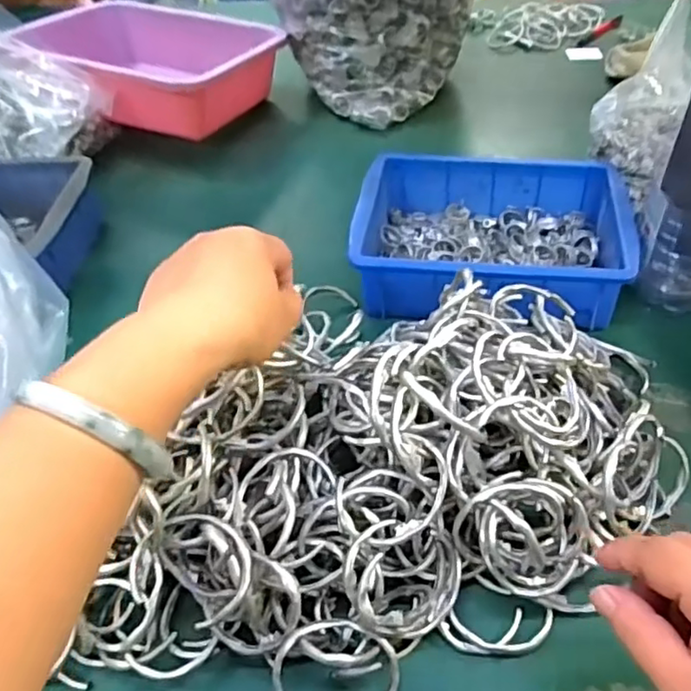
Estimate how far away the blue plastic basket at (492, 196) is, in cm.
58.8
